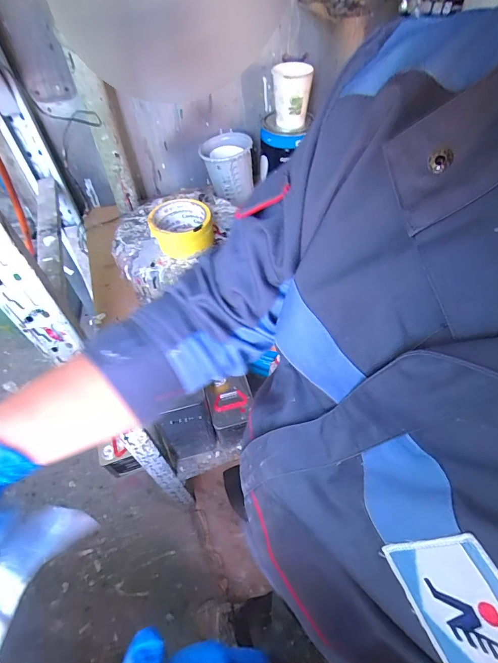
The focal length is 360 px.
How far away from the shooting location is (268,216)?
264 mm

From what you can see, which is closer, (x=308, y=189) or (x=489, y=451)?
(x=489, y=451)

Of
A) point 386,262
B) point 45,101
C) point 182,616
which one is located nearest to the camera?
point 386,262

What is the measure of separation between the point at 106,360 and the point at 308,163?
21.3 centimetres

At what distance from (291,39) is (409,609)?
2.570 ft

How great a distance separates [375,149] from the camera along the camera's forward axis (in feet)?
0.66

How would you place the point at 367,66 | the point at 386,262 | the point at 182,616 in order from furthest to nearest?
the point at 182,616
the point at 367,66
the point at 386,262

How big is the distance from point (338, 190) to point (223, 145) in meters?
0.57

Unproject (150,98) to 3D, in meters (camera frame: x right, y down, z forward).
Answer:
(-0.179, -0.423, 0.651)

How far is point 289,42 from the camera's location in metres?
0.62

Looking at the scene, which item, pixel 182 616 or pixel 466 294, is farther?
pixel 182 616

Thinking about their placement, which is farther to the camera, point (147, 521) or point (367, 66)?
point (147, 521)

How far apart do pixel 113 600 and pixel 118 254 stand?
107.4cm

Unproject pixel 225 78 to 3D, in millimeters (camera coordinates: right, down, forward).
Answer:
(-50, -536, 761)

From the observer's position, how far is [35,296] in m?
0.38

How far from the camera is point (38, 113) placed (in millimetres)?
610

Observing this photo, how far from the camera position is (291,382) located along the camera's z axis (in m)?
0.31

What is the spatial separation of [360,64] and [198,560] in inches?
50.76

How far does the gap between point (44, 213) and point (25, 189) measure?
0.577 ft

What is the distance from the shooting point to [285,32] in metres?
0.62

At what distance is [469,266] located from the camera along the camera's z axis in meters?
0.16

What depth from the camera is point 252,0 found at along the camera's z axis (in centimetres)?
64.3

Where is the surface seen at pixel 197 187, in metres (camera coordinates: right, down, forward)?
(-0.115, -0.322, 0.801)
